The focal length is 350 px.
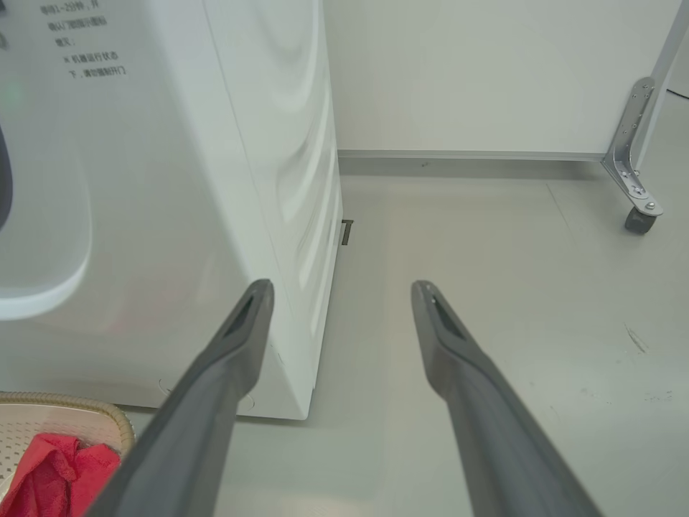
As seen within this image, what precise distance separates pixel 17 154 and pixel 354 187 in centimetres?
65.4

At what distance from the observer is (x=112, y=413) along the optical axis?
12.01 inches

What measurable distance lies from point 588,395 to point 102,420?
1.798ft

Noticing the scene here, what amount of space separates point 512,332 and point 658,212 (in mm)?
359

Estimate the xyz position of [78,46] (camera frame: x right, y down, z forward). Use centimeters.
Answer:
(-11.2, -8.9, 13.8)

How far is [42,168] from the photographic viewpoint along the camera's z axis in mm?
202

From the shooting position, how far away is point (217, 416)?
0.209 ft

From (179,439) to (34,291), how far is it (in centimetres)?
33.8

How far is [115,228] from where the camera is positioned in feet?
0.688

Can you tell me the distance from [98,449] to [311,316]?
10.76 inches

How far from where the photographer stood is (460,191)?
2.536ft

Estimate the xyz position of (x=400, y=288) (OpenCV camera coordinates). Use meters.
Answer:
(0.092, 0.049, 0.583)

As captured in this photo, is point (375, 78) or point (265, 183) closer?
point (265, 183)

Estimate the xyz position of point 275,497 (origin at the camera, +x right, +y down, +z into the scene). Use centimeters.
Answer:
(-7.4, 25.9, 37.4)

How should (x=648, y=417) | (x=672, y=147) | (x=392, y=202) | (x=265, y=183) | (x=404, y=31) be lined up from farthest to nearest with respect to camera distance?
(x=672, y=147) > (x=392, y=202) > (x=404, y=31) > (x=648, y=417) > (x=265, y=183)

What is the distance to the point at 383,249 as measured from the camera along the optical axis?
0.652 m

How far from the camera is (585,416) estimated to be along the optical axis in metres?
0.425

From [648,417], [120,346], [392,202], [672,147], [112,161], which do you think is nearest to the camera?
[112,161]

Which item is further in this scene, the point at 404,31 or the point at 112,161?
the point at 404,31

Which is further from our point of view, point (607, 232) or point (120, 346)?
point (607, 232)

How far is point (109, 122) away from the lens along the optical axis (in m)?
0.161

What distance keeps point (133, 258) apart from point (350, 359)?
335 mm

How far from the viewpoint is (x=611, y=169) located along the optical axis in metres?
0.716
